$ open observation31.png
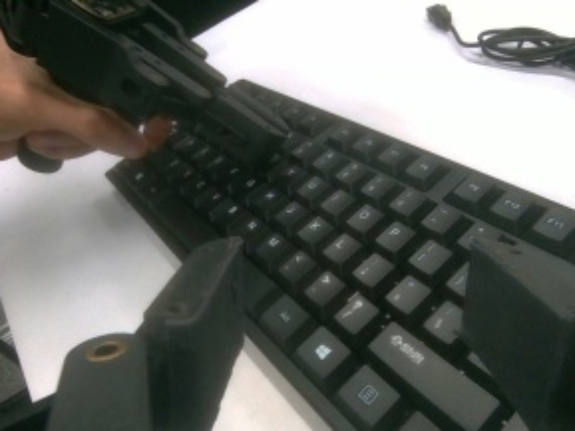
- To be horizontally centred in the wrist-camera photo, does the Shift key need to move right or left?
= left
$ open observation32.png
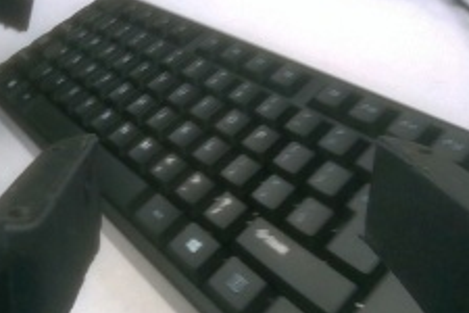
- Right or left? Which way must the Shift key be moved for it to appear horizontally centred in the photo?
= left
